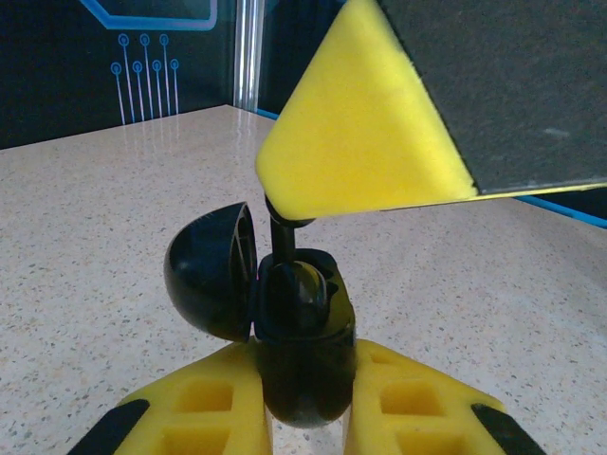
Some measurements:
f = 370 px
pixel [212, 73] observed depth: 72 cm
